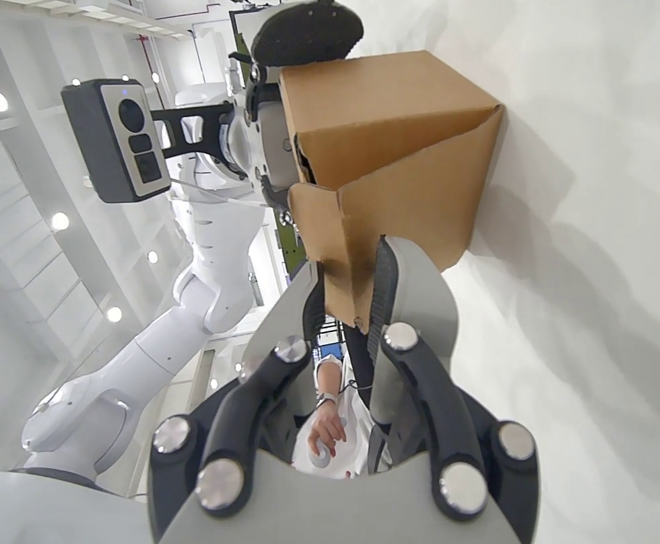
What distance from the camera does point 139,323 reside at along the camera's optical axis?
474.2 centimetres

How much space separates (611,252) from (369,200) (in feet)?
0.24

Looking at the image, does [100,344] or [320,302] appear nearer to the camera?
[320,302]

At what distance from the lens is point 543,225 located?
10.3 centimetres

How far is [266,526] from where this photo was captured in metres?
0.05

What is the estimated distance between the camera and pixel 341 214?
0.353ft

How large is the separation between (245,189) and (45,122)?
505.8 cm

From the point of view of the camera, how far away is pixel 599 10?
0.06 m

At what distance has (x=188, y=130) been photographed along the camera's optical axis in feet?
0.82

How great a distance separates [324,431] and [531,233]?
0.81 meters

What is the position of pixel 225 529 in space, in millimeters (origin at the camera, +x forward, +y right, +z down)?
(54, -17, 43)

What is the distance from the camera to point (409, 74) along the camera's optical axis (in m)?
0.13

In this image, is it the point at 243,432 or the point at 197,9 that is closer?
the point at 243,432

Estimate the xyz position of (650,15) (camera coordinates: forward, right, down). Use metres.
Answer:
(0.052, 0.067, -0.054)

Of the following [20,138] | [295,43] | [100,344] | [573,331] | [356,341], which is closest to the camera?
[573,331]

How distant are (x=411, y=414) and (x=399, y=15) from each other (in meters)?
0.23

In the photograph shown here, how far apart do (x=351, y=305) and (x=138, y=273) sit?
5581mm

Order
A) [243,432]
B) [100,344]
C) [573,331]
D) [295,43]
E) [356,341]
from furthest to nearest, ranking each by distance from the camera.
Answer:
[100,344] → [356,341] → [295,43] → [573,331] → [243,432]

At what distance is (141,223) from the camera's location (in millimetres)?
5044

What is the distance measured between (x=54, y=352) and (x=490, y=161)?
5.30 m

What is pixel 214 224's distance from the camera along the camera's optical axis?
40.3cm

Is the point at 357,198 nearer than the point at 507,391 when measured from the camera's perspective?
Yes

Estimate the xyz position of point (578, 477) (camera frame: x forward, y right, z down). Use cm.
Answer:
(11.0, 9.5, 8.0)
